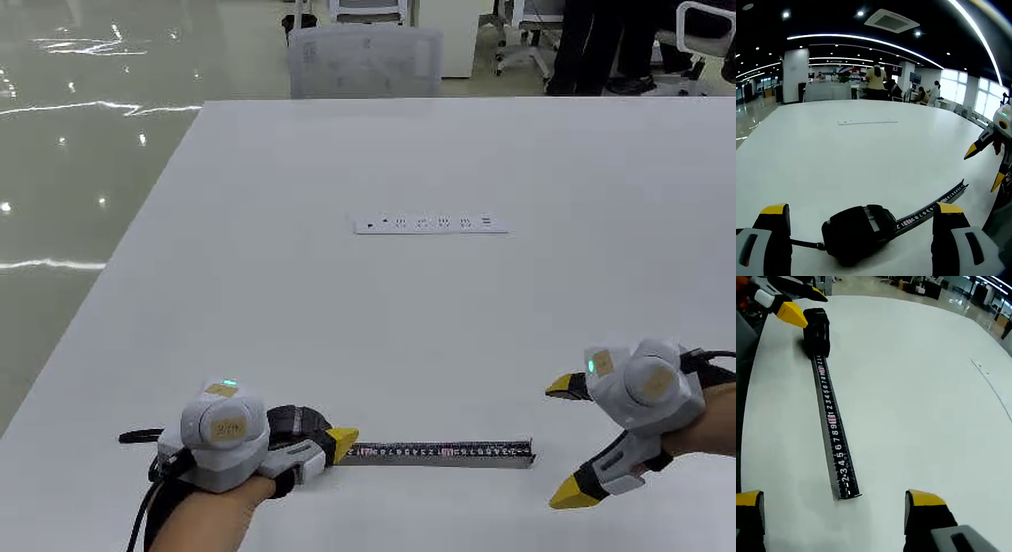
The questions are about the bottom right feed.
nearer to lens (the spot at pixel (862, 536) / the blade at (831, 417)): The spot at pixel (862, 536)
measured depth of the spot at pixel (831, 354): 29.9cm
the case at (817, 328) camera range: 24.4cm
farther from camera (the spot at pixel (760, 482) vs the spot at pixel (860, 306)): The spot at pixel (860, 306)
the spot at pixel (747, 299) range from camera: 17.2cm
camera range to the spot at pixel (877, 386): 27.6cm
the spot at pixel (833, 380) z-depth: 26.2cm
